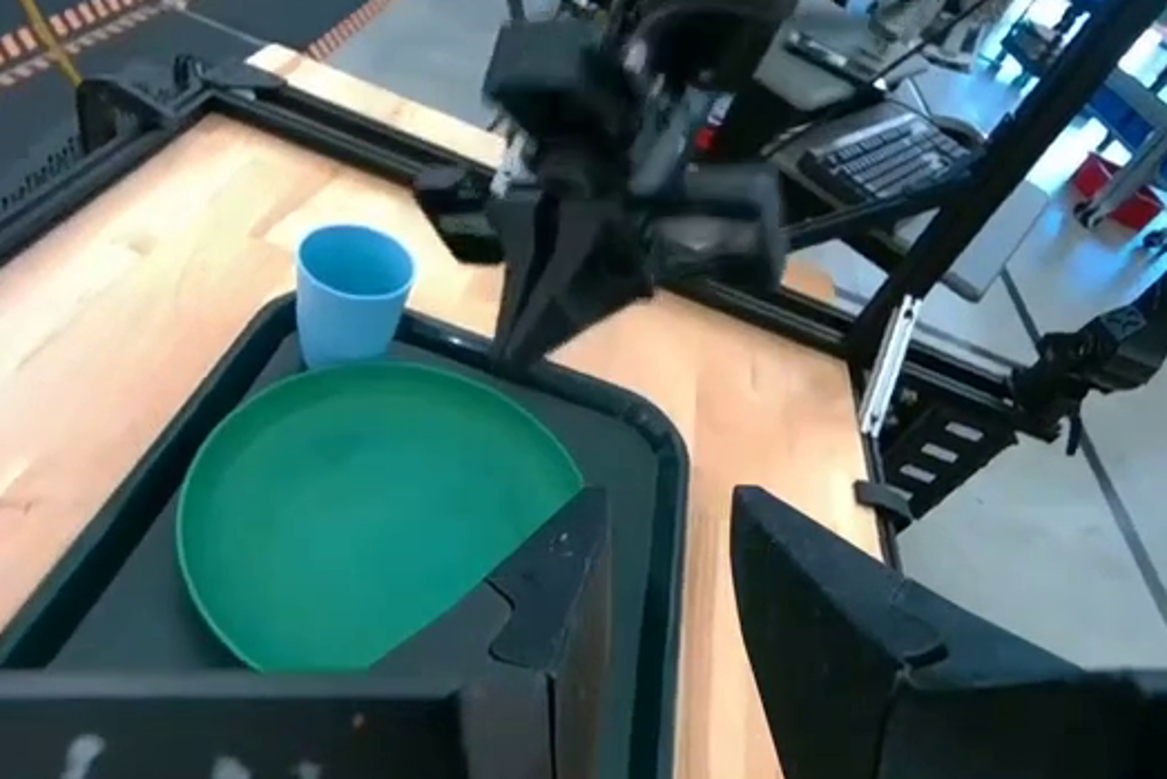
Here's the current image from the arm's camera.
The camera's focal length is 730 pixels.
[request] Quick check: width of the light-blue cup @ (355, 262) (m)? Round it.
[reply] Something like 0.07 m.
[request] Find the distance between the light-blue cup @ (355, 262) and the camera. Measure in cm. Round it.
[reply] Estimated at 52 cm.
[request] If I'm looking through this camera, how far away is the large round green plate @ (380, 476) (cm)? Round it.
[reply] It's 50 cm away.
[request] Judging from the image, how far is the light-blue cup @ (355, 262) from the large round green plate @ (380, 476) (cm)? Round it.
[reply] I get 15 cm.
